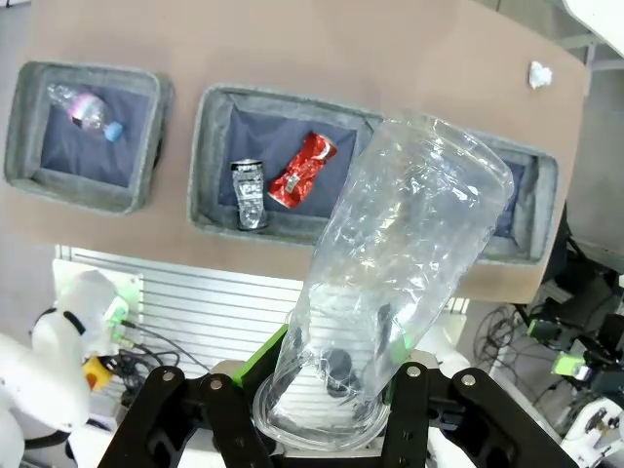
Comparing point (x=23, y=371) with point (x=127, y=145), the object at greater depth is point (x=127, y=145).
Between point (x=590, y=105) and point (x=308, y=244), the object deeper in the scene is point (x=590, y=105).
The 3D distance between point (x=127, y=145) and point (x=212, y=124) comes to 6.1 inches.
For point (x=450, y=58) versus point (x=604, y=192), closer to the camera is point (x=450, y=58).
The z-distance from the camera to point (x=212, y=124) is 20.7 inches.
